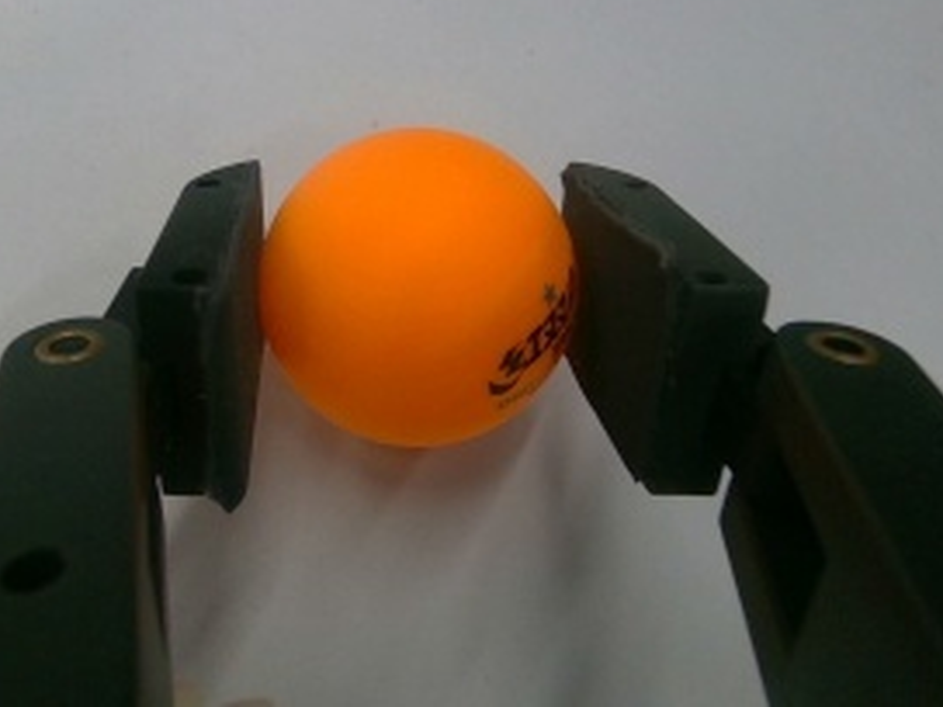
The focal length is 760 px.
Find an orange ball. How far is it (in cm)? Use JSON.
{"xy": [417, 251], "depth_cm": 7.5}
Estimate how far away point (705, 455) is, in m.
0.080
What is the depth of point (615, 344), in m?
0.086
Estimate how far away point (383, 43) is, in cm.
14.8
